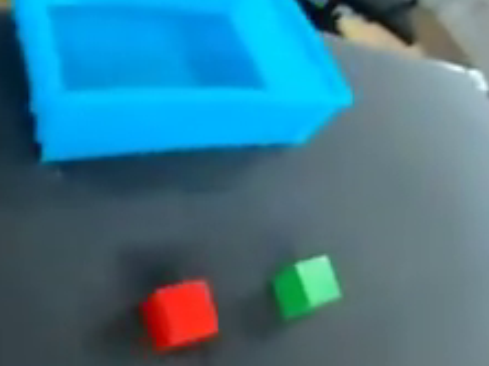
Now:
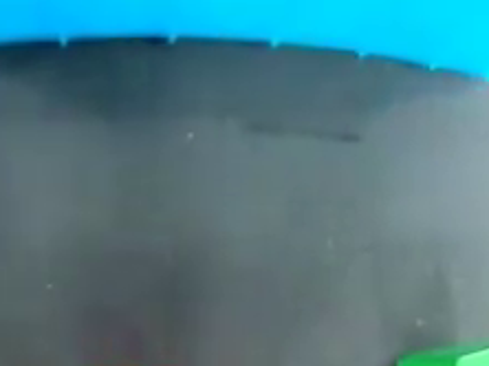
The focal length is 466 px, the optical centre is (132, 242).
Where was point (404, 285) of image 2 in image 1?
[267, 249]
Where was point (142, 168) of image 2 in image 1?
[146, 214]
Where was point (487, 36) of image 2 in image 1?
[292, 125]
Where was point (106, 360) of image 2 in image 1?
[152, 296]
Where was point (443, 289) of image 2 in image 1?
[287, 248]
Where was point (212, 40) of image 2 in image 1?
[161, 151]
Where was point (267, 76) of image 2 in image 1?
[188, 165]
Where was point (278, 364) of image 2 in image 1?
[221, 288]
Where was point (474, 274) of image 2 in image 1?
[302, 240]
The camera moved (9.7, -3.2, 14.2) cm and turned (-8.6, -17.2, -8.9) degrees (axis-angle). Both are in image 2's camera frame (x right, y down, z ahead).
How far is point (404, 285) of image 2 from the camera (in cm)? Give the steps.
In image 1: (267, 249)
Lens distortion: too large to triangulate
Depth by eye ≈ 12.8 cm
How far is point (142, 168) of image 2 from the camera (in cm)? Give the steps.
In image 1: (146, 214)
Lens distortion: small
Corrected for the turn = (146, 214) rotated by (8.6, 17.2, 8.9) degrees = (304, 153)
Parallax in x = 304 - 142 = 162 px
Pixels from centre = 304 - 132 = 172 px
Depth = (focal length × move right - pixels from centre × move ahead) / parallax = (466 × 9.7 - 172 × 14.2) / 162 = (4520.2 - 2442.4) / 162 = 2077.8 / 162 = 12.8 cm
